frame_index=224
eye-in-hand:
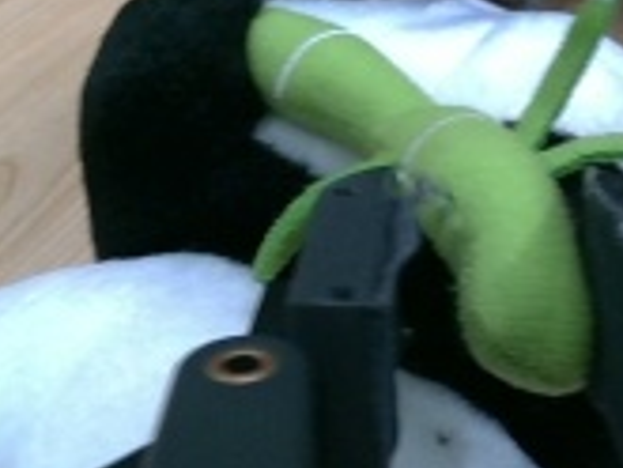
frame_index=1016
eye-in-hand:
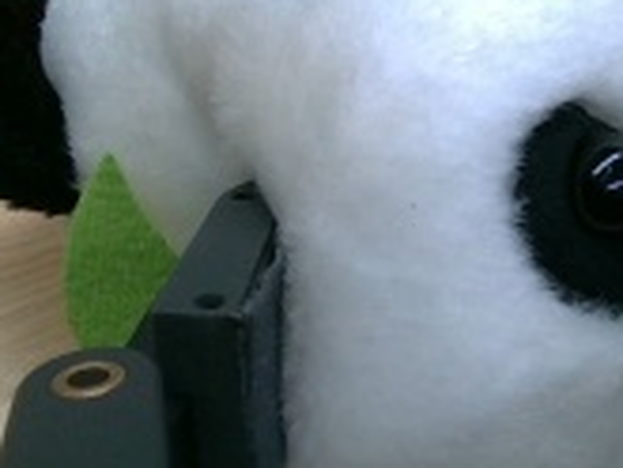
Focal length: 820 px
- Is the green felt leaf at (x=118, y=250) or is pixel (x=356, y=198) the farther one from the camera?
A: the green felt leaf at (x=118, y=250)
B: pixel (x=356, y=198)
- A: the green felt leaf at (x=118, y=250)
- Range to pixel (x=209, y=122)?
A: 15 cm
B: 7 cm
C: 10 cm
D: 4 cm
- C: 10 cm
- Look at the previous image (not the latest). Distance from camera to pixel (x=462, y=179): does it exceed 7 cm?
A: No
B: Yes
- B: Yes
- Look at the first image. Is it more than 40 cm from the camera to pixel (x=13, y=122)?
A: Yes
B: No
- B: No
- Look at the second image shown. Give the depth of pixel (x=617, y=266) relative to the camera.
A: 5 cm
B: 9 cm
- B: 9 cm
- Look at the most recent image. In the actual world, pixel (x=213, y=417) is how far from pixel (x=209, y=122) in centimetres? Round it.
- 4 cm
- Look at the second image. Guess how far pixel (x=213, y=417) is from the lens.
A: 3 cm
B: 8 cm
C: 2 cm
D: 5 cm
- B: 8 cm
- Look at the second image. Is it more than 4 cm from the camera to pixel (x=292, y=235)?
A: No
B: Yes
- B: Yes
